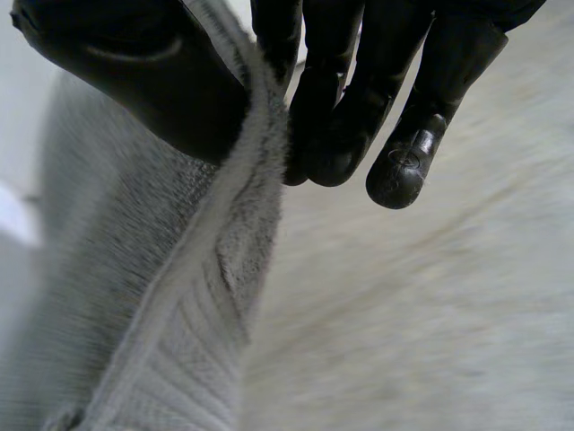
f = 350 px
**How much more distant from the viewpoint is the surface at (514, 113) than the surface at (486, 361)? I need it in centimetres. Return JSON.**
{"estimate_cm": 22.2}

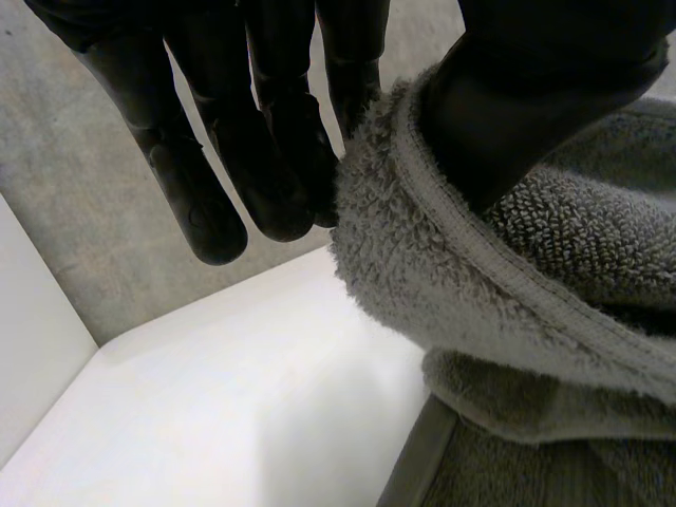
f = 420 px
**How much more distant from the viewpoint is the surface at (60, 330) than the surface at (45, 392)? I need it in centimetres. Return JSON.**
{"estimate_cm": 8.8}

